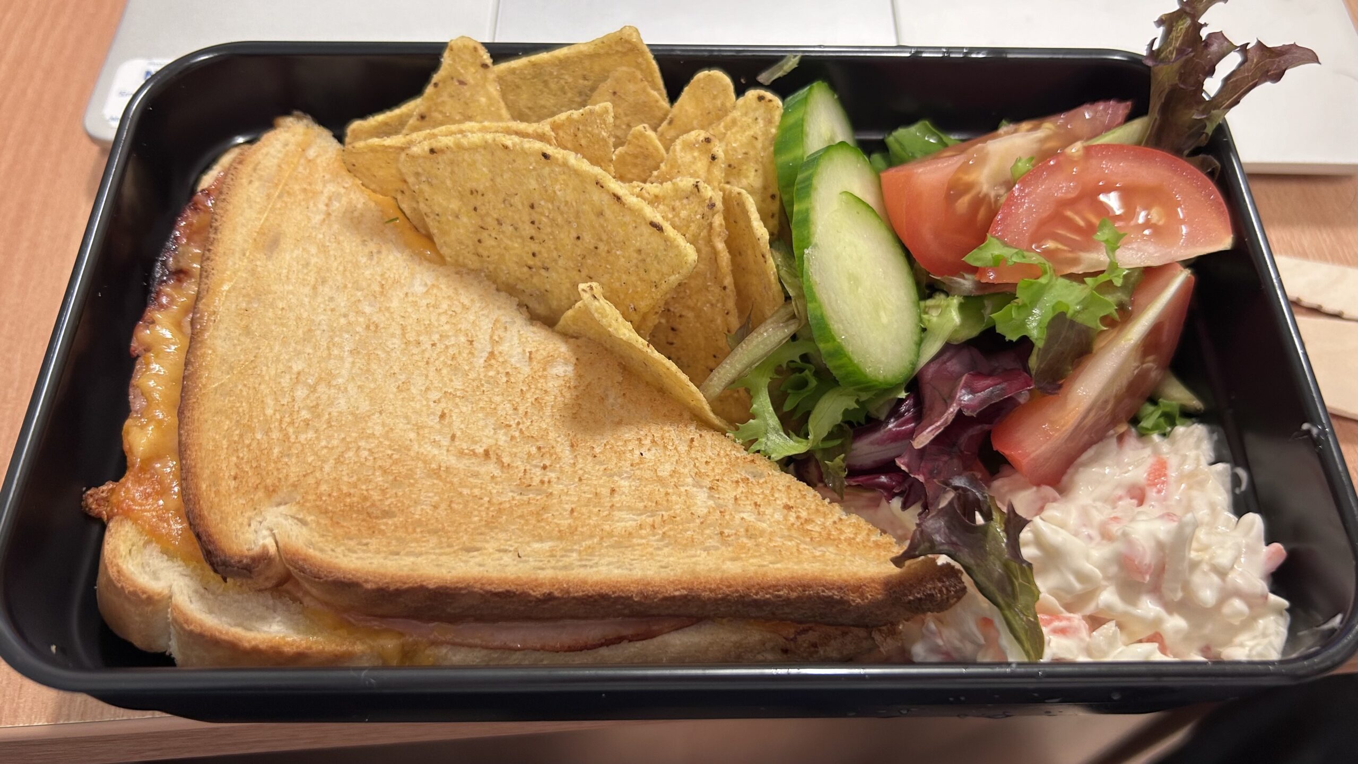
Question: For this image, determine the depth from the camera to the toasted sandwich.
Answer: roughly 16.7 cm

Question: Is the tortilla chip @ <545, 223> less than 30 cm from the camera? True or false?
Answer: true

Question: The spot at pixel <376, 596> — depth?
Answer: roughly 15.5 cm

